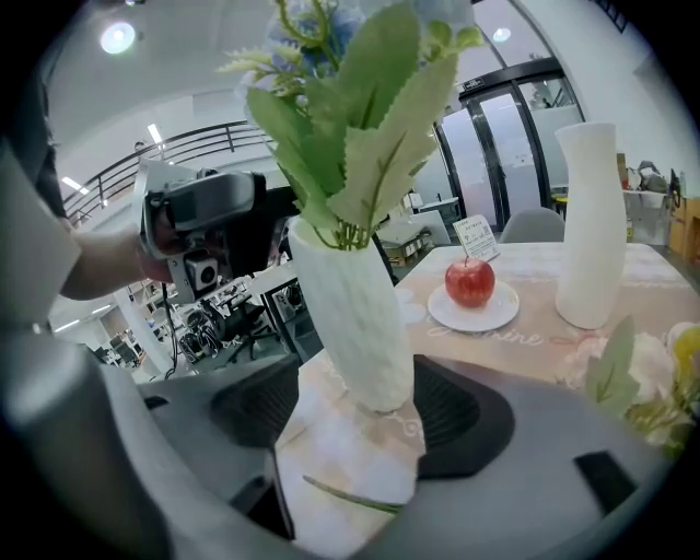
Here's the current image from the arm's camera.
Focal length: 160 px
Relative to the camera, point x=208, y=306 sits at a depth of 133 cm.
Relative to the camera, point x=257, y=333 sits at a depth of 192 cm.
Relative to the camera, point x=470, y=173 sits at a depth of 234 cm.
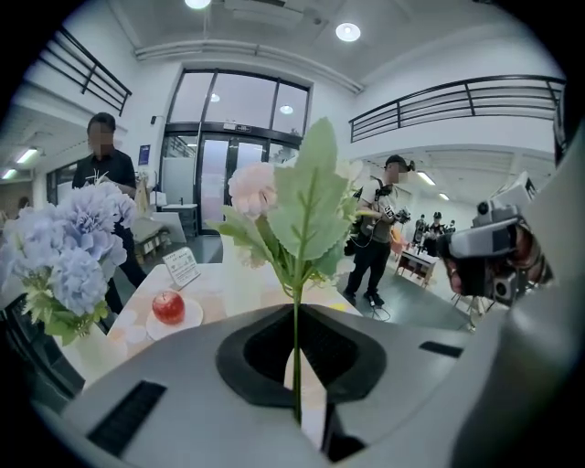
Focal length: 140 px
Relative to the camera, point x=349, y=123 sits at a depth of 332 cm.
Relative to the camera, point x=381, y=148 sits at a depth of 243 cm.
Relative to the camera, point x=174, y=268 sits at a depth of 35 cm.
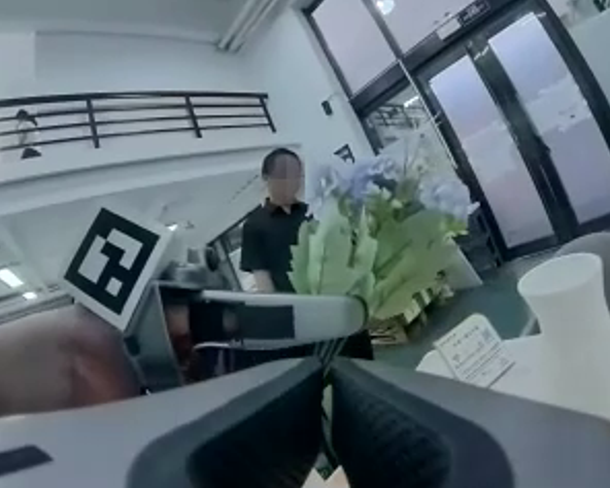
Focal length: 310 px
Relative to the camera, point x=229, y=11 sits at a depth of 462 cm.
Relative to the camera, the white vase located at x=569, y=318 sits at a depth of 22 cm.
Relative to the camera, point x=553, y=23 sits at a depth of 204 cm.
